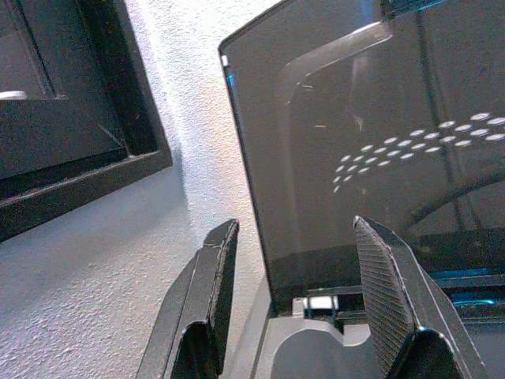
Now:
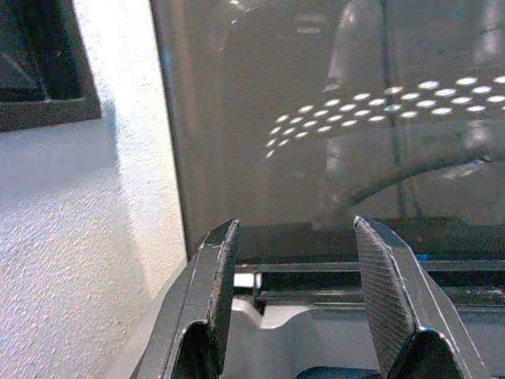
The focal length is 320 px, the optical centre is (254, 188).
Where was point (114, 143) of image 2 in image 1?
[182, 184]
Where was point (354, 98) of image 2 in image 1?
[411, 134]
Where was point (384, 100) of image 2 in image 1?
[439, 134]
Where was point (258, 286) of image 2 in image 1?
[336, 307]
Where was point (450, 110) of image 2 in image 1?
[502, 135]
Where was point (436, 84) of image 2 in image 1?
[488, 114]
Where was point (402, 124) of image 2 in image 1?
[457, 152]
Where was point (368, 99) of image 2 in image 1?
[424, 134]
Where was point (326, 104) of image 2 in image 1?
[385, 142]
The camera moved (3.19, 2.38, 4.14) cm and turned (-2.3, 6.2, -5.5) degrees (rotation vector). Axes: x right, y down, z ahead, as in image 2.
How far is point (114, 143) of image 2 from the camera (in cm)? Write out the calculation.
Match in image 1: (182, 184)
Lens distortion: small
Without the rotation = (182, 184) rotated by (2.3, -6.2, 5.5) degrees = (146, 162)
Disparity in x = 146 - 114 = 32 px
Pixels from centre = 146 - 254 = -108 px
Depth = (focal length · move right - pixels from centre · move ahead) / disparity = (320 · 3.19 - (-108) · 4.14) / 32 = (1020.8 - (-447.12)) / 32 = 1467.92 / 32 = 45.9 cm
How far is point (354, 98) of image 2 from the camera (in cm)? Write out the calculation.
Match in image 1: (411, 134)
Lens distortion: small
Without the rotation = (411, 134) rotated by (2.3, -6.2, 5.5) degrees = (376, 137)
Disparity in y = 137 - 98 = 39 px
Pixels from centre = 137 - 188 = -51 px
Depth = (focal length · move down - pixels from centre · move ahead) / disparity = (320 · 2.38 - (-51) · 4.14) / 39 = (761.6 - (-211.14)) / 39 = 972.74 / 39 = 24.9 cm
